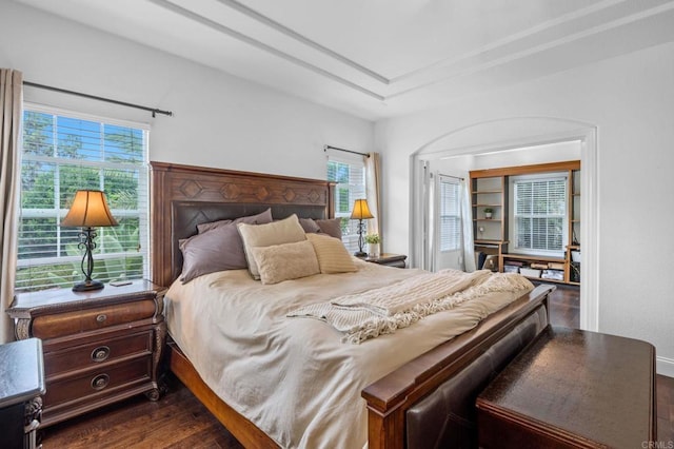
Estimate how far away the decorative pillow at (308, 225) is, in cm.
334.8
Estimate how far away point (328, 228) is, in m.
3.55
